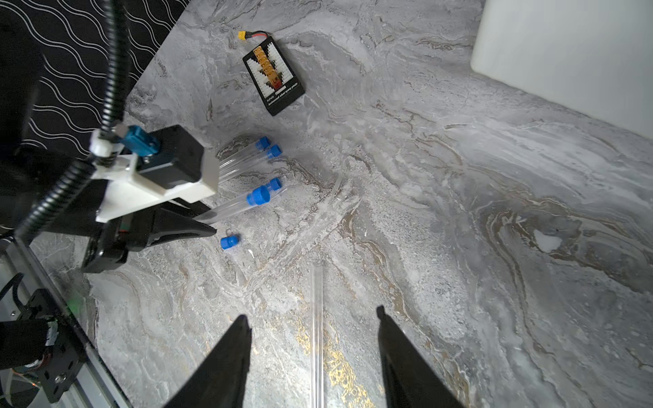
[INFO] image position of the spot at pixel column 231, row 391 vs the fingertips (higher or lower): lower
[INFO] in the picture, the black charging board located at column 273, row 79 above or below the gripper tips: above
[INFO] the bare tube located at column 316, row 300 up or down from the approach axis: down
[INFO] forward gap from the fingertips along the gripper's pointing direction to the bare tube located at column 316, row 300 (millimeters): 130
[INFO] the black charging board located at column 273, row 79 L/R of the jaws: left
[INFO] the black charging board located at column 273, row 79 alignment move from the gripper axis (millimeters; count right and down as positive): (-75, -85)
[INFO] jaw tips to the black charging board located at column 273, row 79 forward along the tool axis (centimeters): 36
